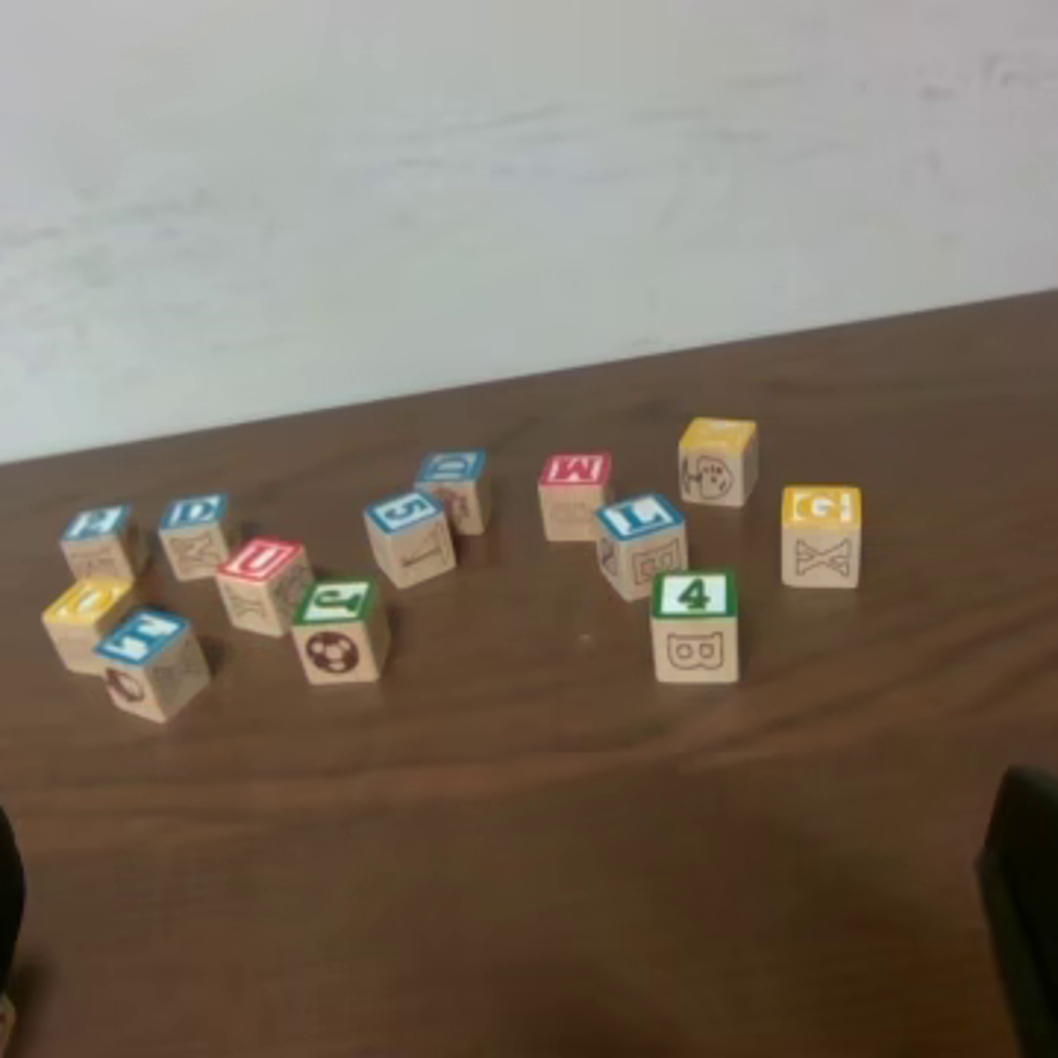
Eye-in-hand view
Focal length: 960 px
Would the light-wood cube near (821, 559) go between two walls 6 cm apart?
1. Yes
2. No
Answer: 1
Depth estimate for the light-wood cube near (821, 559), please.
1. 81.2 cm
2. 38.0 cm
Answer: 2
